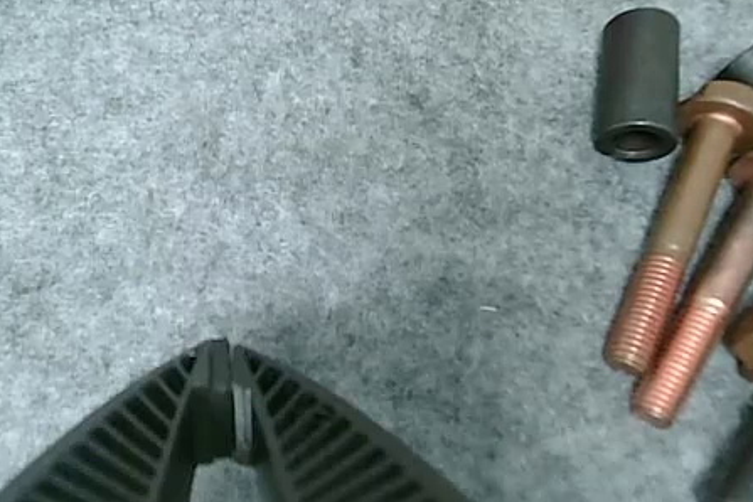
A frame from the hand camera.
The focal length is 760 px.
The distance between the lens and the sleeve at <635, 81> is 18 cm.
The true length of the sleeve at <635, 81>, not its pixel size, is 4 cm.
